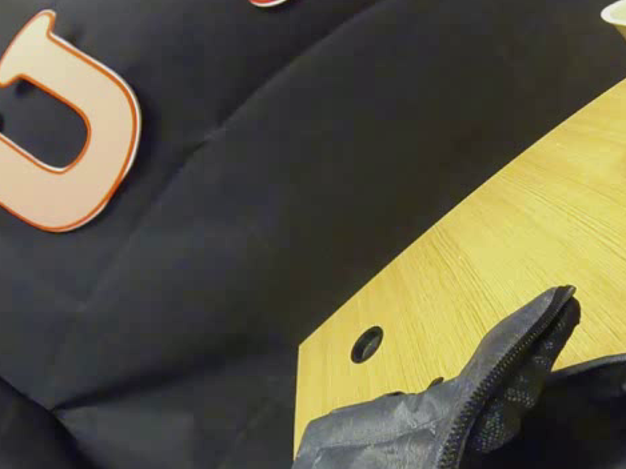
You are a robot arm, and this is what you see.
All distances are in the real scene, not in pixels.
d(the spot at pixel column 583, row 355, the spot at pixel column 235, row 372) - 0.612 m
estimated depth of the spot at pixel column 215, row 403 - 0.746 m
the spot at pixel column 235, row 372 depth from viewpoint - 0.726 m
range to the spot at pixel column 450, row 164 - 0.593 m
